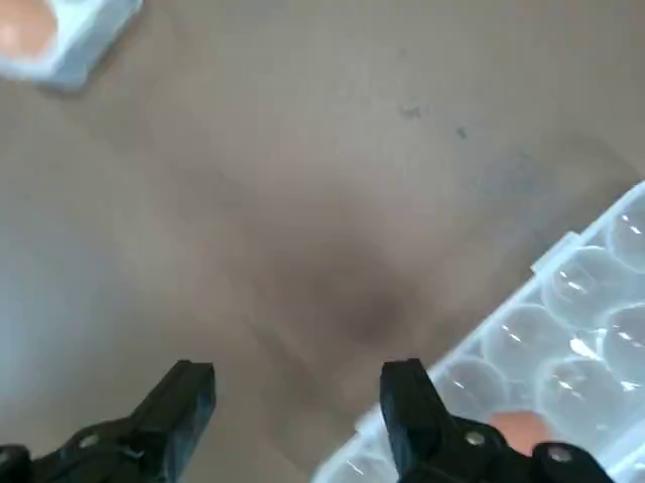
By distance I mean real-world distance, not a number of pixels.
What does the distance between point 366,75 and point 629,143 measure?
166mm

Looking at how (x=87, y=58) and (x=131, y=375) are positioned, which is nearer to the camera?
(x=87, y=58)

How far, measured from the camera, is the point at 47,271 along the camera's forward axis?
0.944 feet

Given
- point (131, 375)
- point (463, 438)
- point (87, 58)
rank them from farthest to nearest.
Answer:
point (131, 375)
point (87, 58)
point (463, 438)

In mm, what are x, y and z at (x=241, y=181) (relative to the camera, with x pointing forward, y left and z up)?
(263, 57, 43)

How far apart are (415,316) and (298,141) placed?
141 millimetres

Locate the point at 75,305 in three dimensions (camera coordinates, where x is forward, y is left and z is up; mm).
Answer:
(290, 188, -45)

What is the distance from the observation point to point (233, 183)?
0.866 ft

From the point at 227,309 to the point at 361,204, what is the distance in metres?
0.120

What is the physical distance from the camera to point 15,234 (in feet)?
0.937

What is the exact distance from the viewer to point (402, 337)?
10.56 inches

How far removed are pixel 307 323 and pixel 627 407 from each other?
206 mm

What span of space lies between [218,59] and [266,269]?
0.142 metres

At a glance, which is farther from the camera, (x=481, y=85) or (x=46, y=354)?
(x=46, y=354)

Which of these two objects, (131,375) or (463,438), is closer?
(463,438)

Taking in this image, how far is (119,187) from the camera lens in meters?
0.272

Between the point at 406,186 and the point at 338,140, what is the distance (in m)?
0.054

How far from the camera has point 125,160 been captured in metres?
0.269

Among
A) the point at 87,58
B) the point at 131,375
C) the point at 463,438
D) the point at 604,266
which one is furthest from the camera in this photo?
the point at 131,375

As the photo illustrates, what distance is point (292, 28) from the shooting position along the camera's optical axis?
24.5 centimetres

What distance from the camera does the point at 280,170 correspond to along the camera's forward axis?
25.9 cm

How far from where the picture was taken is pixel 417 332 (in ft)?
0.875

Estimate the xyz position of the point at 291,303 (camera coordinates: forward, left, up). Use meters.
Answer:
(0.273, 0.024, -0.040)
